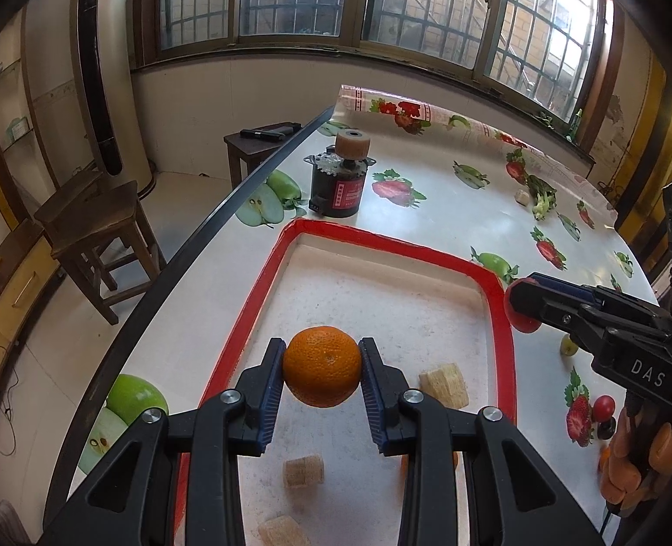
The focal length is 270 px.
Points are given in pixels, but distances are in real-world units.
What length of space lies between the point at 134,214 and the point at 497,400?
0.98 meters

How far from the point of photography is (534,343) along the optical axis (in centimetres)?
21.7

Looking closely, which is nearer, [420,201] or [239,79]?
[420,201]

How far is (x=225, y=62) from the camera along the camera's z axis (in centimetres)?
100.0

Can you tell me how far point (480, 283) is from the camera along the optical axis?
0.24 meters

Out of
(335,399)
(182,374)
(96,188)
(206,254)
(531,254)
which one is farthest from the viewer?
(96,188)

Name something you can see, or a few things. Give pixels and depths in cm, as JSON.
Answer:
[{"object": "tomato", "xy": [520, 315], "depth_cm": 12.7}, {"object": "red-rimmed tray", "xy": [380, 243], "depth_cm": 23.6}, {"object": "tan roller", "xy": [352, 145], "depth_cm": 23.3}]

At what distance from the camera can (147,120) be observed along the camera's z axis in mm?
1281

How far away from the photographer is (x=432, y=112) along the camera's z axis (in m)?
0.39

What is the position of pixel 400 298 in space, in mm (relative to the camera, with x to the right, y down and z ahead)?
(56, 22, 228)

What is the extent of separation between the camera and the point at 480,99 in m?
0.90

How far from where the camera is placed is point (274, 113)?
1.21 m

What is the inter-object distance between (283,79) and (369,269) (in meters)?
1.28

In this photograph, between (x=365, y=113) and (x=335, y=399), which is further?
(x=365, y=113)

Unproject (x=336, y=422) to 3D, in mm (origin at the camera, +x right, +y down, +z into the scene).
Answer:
(1, 98, 157)

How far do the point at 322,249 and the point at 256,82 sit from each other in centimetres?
132.8

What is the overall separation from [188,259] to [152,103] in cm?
181.6

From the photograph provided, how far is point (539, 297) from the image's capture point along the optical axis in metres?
0.11
